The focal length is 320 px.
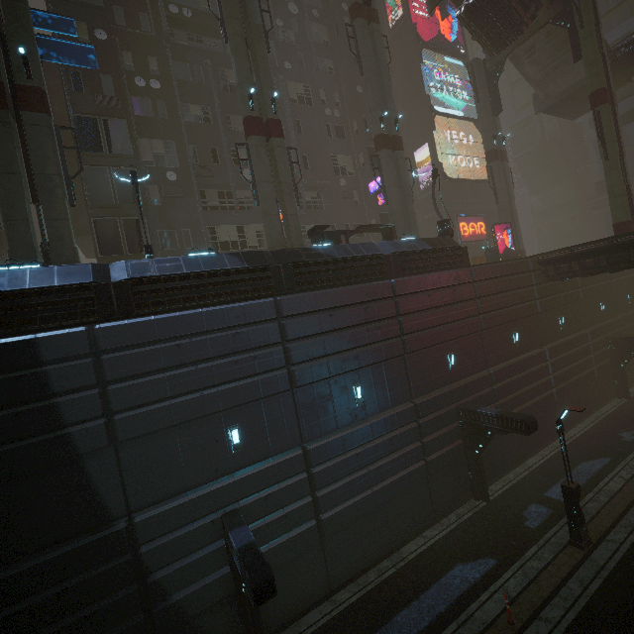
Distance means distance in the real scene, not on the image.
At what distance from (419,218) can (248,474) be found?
32.7 meters

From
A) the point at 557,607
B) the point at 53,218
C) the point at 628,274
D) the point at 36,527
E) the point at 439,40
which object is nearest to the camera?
the point at 36,527

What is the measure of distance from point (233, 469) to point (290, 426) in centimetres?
252

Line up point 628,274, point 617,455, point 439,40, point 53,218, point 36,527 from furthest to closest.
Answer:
1. point 439,40
2. point 628,274
3. point 617,455
4. point 53,218
5. point 36,527

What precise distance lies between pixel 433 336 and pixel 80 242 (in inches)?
957

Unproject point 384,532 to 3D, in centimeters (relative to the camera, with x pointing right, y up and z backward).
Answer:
(300, -953, -1402)

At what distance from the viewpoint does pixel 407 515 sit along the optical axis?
1469cm

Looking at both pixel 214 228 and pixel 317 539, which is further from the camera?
pixel 214 228

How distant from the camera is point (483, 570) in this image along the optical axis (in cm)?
1232

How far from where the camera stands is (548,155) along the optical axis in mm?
48375

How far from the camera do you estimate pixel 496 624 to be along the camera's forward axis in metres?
10.3

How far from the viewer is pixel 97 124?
1858 cm

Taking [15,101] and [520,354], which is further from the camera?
[520,354]

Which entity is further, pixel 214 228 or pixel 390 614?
pixel 214 228

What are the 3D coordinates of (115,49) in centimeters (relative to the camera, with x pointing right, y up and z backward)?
(-1308, 1738, -2056)

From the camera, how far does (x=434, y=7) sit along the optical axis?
23.6m

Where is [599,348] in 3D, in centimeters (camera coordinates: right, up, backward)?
(2173, -240, -2436)

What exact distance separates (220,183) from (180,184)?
8.96ft

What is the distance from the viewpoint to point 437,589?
11875 mm

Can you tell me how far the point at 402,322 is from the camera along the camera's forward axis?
50.0 feet

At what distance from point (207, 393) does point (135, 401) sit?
7.06 feet

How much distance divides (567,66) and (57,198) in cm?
3784

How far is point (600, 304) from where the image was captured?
25.5 metres
